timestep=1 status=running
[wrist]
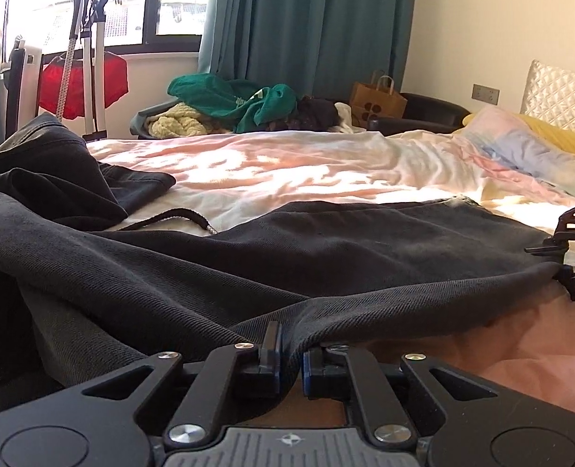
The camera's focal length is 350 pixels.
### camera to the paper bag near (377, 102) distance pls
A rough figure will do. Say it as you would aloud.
One hundred eighty-four centimetres

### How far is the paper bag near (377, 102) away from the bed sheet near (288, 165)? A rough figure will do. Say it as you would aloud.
One hundred forty-seven centimetres

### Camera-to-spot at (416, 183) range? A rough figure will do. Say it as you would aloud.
Sixty-six centimetres

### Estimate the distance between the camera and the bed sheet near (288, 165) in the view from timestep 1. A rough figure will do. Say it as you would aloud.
Sixty-one centimetres

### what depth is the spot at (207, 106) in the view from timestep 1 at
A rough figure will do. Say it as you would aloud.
One hundred forty-nine centimetres

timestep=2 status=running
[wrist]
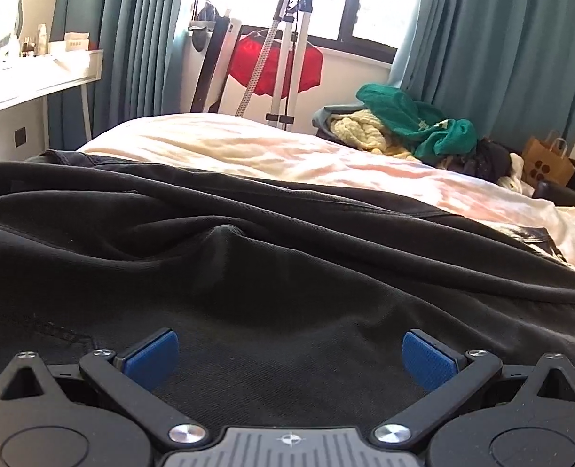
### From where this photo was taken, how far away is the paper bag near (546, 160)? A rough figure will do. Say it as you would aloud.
One hundred fifty centimetres

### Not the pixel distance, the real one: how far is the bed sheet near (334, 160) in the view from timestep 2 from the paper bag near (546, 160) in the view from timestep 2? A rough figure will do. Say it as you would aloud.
One hundred sixty-three centimetres

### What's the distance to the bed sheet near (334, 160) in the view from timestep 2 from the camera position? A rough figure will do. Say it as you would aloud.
Sixty-one centimetres

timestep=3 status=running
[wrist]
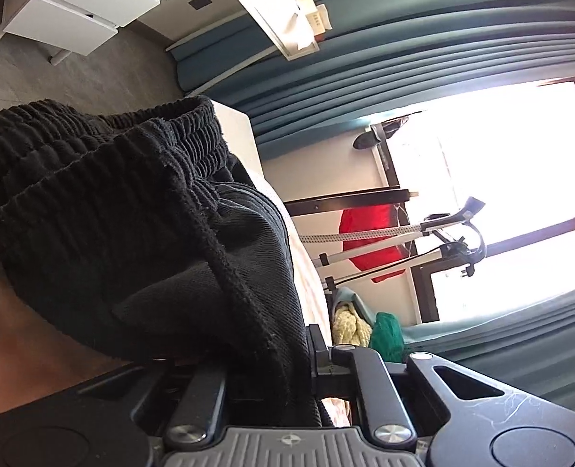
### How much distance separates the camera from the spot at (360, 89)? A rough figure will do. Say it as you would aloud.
One hundred sixty-three centimetres

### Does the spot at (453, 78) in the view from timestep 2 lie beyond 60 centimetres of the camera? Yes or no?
Yes

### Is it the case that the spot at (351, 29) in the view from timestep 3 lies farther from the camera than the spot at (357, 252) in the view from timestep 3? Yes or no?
Yes

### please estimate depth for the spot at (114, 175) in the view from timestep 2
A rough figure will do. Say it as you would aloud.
Twenty-eight centimetres

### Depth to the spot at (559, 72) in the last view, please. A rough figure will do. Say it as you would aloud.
One hundred forty-five centimetres

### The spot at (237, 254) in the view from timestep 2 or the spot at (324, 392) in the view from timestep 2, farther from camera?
The spot at (237, 254) in the view from timestep 2

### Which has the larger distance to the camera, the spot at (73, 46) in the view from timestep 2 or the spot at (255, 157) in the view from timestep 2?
The spot at (73, 46) in the view from timestep 2

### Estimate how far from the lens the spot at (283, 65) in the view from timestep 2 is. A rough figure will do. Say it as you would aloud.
One hundred twenty-six centimetres

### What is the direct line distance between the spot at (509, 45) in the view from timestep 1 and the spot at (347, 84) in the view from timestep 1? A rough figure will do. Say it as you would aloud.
One hundred centimetres

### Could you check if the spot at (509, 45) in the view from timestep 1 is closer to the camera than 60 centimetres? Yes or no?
No

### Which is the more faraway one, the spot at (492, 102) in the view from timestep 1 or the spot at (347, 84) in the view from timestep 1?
The spot at (347, 84) in the view from timestep 1

